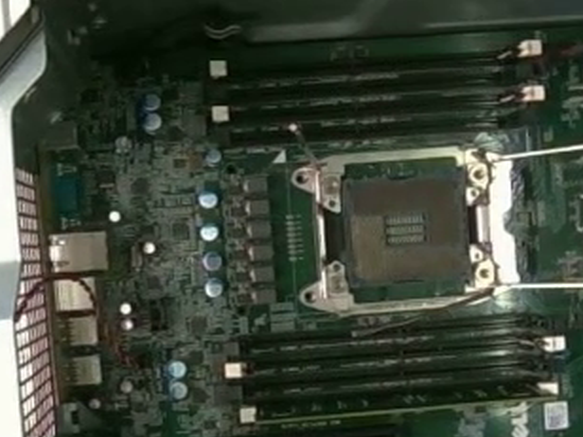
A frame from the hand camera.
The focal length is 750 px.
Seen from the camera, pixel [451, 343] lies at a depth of 36 centimetres.
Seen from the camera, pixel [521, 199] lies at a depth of 37 centimetres.
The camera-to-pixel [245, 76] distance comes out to 35 centimetres.
